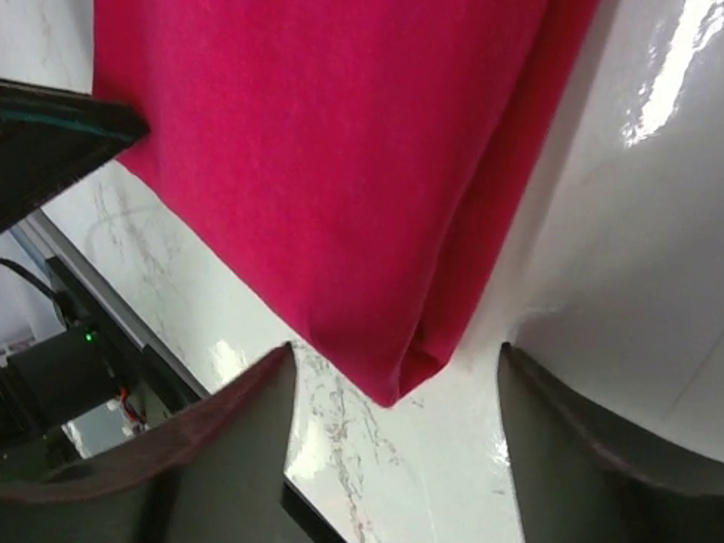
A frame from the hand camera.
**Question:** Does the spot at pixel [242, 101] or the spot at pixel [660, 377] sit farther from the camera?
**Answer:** The spot at pixel [242, 101]

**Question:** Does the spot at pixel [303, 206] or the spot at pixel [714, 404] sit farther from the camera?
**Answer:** The spot at pixel [303, 206]

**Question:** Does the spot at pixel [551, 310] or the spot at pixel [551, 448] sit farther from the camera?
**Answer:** The spot at pixel [551, 310]

